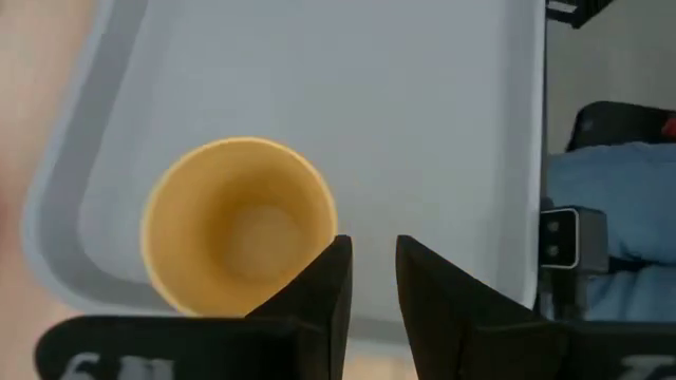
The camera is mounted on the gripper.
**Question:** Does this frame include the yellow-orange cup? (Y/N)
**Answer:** Y

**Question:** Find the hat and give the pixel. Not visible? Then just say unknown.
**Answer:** unknown

